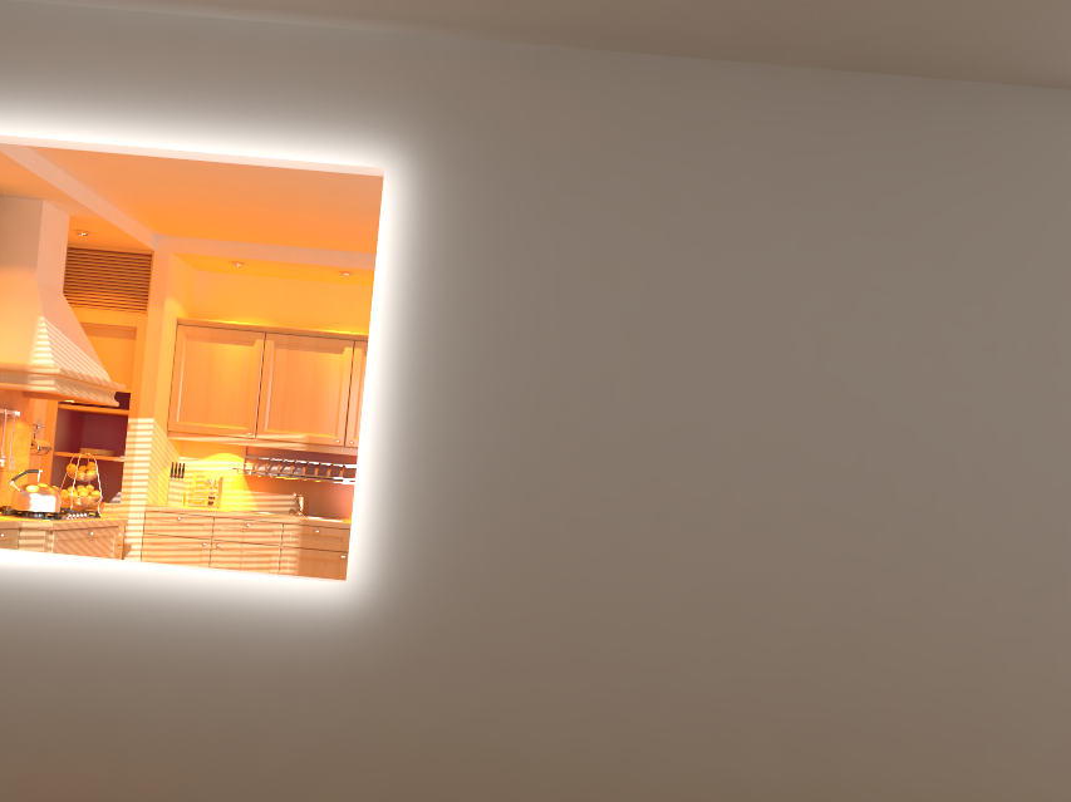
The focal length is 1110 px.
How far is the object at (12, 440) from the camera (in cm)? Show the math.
Opposite edges: (16, 410), (11, 469)
Actual span: about 33.7 cm
Span in pixels = sqrt((16 - 11)^2 + (469 - 410)^2) = 59 px
Depth = focal length * actual span / span in pixels = 1110 * 33.7 / 59 = 634.0 cm
